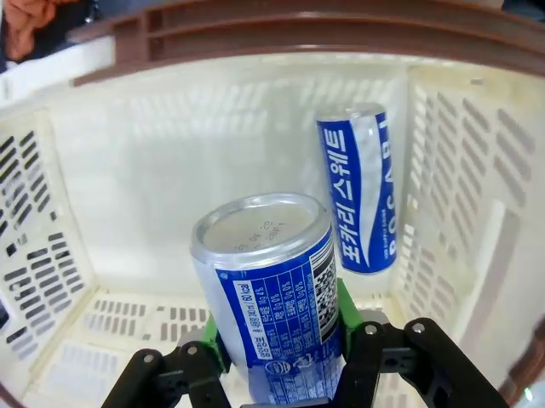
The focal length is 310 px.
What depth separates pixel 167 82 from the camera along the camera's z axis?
240mm

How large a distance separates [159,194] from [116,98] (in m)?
0.103

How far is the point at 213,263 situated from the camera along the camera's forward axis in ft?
0.311

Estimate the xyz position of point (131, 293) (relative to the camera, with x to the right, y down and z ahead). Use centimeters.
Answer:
(-17.5, 10.5, 34.7)

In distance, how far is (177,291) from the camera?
1.111 ft

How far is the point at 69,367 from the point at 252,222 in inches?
11.12

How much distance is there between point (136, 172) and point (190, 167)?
0.058 meters

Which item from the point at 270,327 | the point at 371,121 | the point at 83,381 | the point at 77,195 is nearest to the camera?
the point at 270,327

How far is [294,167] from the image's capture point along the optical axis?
264 mm

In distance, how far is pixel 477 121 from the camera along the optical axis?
0.137 meters

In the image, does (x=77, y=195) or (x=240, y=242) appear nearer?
(x=240, y=242)

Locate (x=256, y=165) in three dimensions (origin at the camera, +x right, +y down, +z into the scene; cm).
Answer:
(-1.4, -3.8, 26.7)

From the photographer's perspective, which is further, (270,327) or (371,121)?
(371,121)

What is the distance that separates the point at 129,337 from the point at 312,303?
0.266 meters

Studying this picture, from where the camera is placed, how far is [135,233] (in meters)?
0.309

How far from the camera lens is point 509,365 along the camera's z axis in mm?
96

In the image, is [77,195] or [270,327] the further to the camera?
[77,195]

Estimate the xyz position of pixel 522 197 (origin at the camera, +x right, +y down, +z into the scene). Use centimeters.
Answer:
(10.7, -0.5, 10.1)

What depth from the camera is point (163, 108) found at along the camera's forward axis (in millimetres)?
250

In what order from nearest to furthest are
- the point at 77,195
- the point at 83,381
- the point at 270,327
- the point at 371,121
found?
the point at 270,327, the point at 371,121, the point at 83,381, the point at 77,195

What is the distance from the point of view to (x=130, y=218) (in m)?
0.302

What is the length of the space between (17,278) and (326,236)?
29.6 cm

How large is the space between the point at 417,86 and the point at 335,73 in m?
0.067
